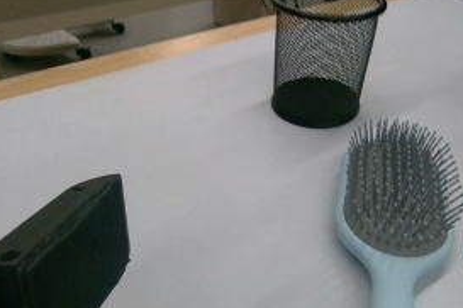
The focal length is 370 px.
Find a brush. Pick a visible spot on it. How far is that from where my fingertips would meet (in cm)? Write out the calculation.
Where the fingertips would meet: at (289, 190), depth ≈ 11.4 cm
Brush: at (399, 207), depth ≈ 21.5 cm
Ahead = object depth − fingertip depth = 21.5 − 11.4 = 10.1 cm
Right of the fingertips ≈ 7.3 cm
Down from the fingertips ≈ 1.7 cm
Distance = √(ahead² + right² + down²) = √(10.1² + 7.3² + 1.7²) = 12.6 cm
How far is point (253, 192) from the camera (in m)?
0.264
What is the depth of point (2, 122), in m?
0.329
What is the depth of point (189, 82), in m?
0.387
